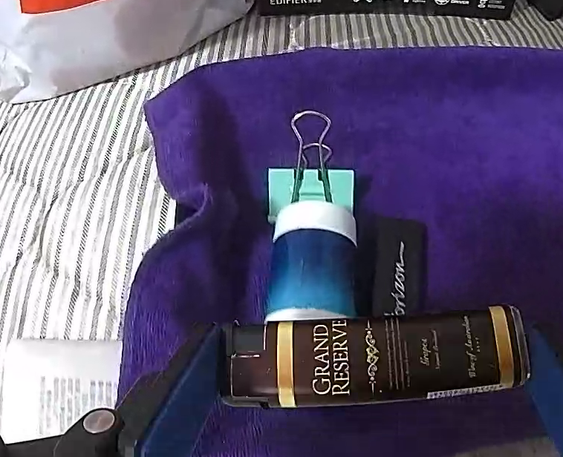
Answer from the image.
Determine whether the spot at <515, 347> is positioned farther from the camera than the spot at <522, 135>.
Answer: no
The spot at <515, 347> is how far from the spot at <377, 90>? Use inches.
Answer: ~7.4 inches
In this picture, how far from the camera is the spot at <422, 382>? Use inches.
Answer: ~4.0 inches
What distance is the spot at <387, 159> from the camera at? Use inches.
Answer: ~9.5 inches
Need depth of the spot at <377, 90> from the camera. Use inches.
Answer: ~9.9 inches
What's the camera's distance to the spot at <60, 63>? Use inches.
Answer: ~10.8 inches
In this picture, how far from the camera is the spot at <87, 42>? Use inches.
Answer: ~10.3 inches
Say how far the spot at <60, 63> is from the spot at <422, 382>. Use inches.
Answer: ~11.6 inches
